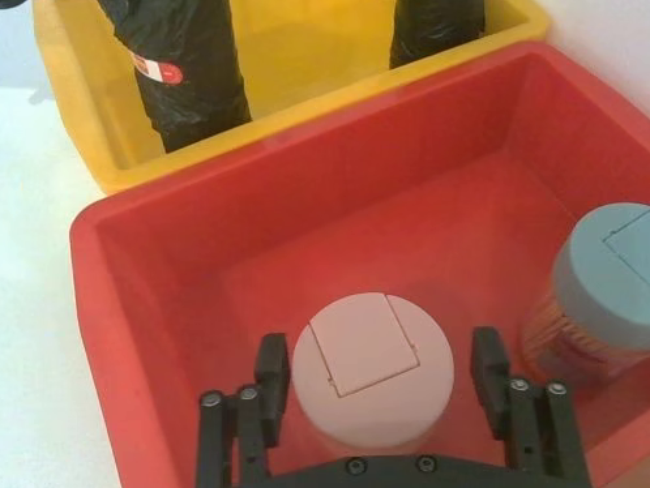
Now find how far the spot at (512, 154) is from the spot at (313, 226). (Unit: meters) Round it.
0.12

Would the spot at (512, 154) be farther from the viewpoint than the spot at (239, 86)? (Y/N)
Y

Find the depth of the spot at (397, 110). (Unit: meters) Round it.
0.24

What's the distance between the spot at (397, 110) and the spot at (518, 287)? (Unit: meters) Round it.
0.11

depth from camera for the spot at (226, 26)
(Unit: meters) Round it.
0.22

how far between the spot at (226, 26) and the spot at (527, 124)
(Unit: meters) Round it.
0.16

